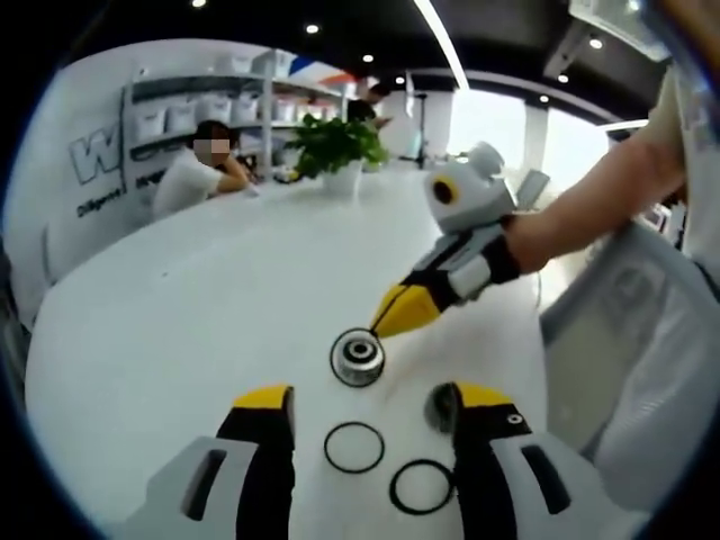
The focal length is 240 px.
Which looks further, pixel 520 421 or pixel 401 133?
pixel 401 133

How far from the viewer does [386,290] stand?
32.2 centimetres

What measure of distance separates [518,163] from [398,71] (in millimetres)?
3245

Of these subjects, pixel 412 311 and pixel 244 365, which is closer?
pixel 412 311

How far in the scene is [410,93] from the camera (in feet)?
5.118

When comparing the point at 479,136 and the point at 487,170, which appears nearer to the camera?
the point at 487,170

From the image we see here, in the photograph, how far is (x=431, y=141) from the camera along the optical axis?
454.4cm

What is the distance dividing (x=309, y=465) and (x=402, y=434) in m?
0.074

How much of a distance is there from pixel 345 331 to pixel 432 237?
12.66 inches

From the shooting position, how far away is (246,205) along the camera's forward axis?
73.9cm

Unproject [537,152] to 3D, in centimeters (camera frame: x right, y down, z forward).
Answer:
(348.8, -255.8, 351.1)

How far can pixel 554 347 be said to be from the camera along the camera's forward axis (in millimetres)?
246

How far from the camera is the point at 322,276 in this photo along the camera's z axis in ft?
1.147

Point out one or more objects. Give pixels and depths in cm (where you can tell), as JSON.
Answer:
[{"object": "thin black rubber ring", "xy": [354, 447]}, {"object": "metal wheel", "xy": [358, 358], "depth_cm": 19.7}]

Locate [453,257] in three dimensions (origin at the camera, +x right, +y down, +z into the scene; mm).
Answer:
(70, -16, 185)

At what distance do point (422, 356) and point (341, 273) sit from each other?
18.1 cm

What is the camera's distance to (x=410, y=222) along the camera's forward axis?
0.580m

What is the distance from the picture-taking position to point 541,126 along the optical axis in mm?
3211
